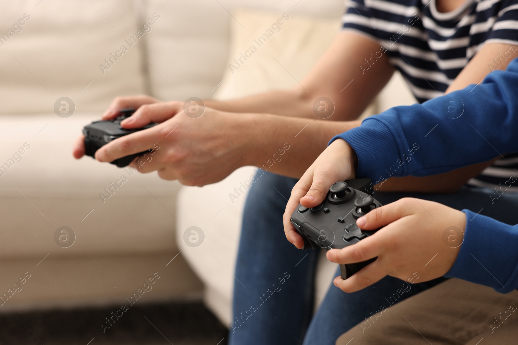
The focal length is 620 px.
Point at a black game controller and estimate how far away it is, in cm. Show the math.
Position in the image: (338, 220)
Edge pixels: (315, 249), (366, 178)
Size in the image = √((366 − 315)² + (249 − 178)²) = 87 px
Real size ≈ 9.5 cm
Distance from the camera = focal length × real size / size in the image = 620 × 9.5 / 87 = 67.7 cm
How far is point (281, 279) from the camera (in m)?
1.00
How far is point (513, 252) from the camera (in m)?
0.68
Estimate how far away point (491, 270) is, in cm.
67.7
